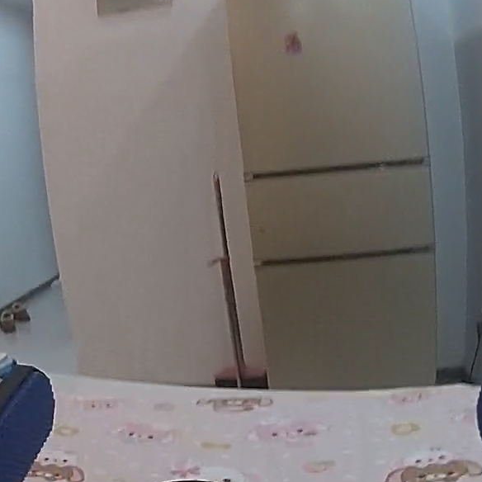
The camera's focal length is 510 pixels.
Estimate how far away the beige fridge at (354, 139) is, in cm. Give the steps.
Physical span ~ 51.6 cm
Edges: (243, 152), (426, 132)
Span in pixels = sqrt((426 - 243)**2 + (152 - 132)**2) = 184 px
Distance from the camera = focal length * physical span / span in pixels = 510 * 51.6 / 184 = 143.0 cm
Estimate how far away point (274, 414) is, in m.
0.602
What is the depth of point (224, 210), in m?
1.782
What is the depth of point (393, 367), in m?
1.457
